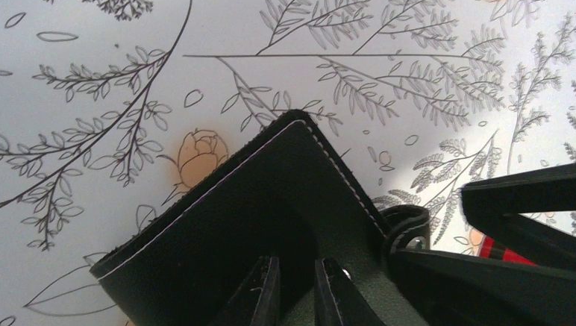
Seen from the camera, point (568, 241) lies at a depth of 9.6 cm.
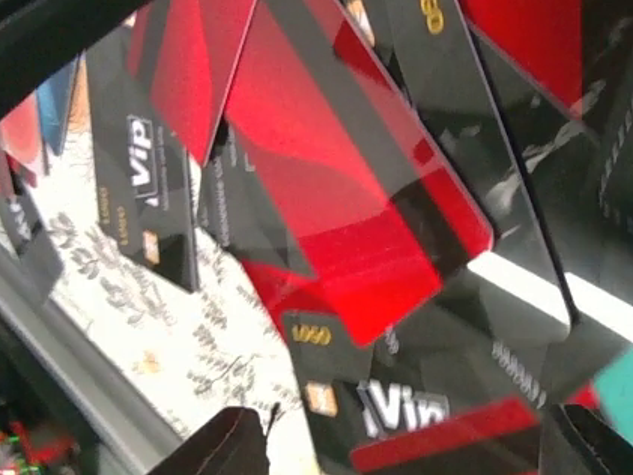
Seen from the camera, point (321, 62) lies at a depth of 15.4 cm.
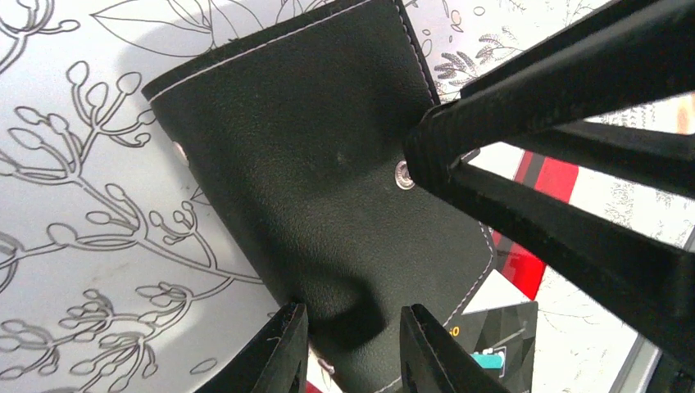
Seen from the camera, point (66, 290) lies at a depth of 7.8 cm.
